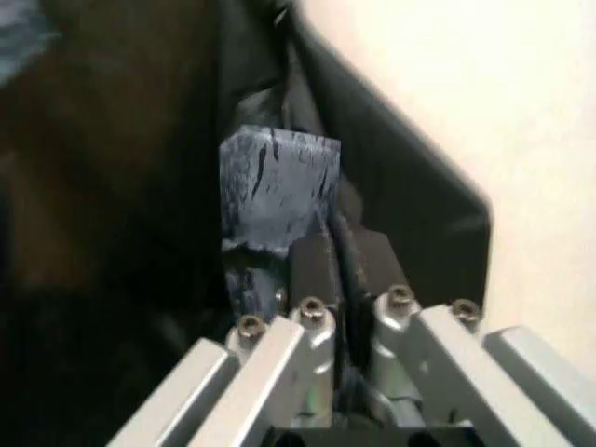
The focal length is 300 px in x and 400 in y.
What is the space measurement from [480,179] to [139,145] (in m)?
0.234

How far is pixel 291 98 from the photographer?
18.9cm

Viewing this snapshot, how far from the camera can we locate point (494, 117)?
20.7 centimetres

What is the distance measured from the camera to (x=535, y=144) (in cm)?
20.7

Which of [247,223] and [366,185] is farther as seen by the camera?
[366,185]

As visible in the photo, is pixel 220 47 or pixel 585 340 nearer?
pixel 220 47

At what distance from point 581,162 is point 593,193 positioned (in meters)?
0.020

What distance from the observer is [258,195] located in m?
0.142

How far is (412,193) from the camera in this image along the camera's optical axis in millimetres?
200

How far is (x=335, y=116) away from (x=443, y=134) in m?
0.083

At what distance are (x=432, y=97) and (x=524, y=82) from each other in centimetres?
5.7

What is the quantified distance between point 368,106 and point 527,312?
0.610ft

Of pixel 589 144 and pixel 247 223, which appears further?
pixel 589 144

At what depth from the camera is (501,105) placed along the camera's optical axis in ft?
0.670

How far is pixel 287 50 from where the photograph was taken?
192 millimetres

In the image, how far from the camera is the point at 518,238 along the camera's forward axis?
0.227 meters

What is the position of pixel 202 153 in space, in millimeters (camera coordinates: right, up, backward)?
(-60, 34, -197)

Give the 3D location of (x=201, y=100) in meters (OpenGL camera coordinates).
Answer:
(-0.058, 0.058, -0.189)

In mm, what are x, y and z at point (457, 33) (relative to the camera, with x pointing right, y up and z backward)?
(107, 93, -197)

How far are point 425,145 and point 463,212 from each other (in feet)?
0.137

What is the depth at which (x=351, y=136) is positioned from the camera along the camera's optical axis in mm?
198
